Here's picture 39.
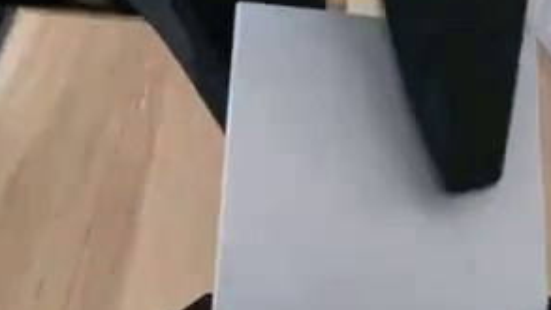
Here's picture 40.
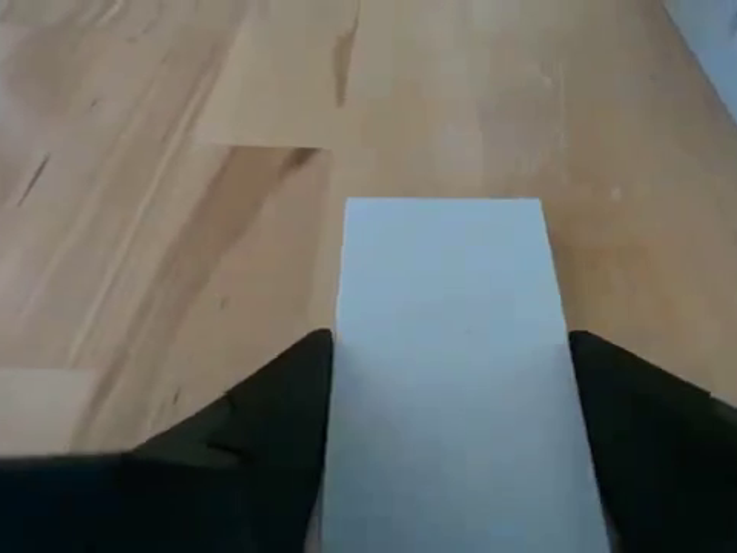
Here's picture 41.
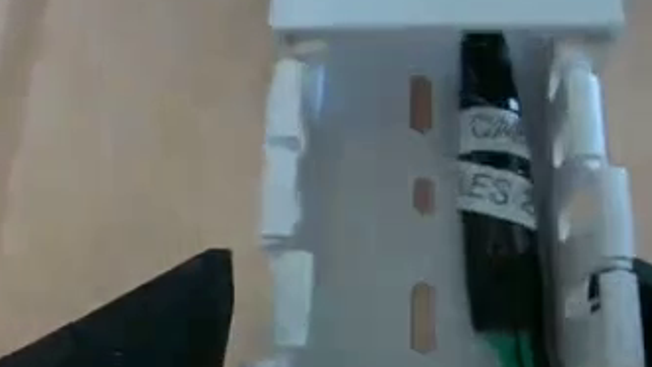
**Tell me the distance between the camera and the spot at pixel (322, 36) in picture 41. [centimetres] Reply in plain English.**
The spot at pixel (322, 36) in picture 41 is at a depth of 9.3 centimeters.

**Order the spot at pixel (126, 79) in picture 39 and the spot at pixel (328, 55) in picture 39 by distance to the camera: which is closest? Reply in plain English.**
In the comparison between the spot at pixel (126, 79) in picture 39 and the spot at pixel (328, 55) in picture 39, the closer to the camera is the spot at pixel (328, 55) in picture 39.

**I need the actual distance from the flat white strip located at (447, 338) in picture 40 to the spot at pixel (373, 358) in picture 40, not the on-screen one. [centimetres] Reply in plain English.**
The flat white strip located at (447, 338) in picture 40 and the spot at pixel (373, 358) in picture 40 are 1.6 centimeters apart.

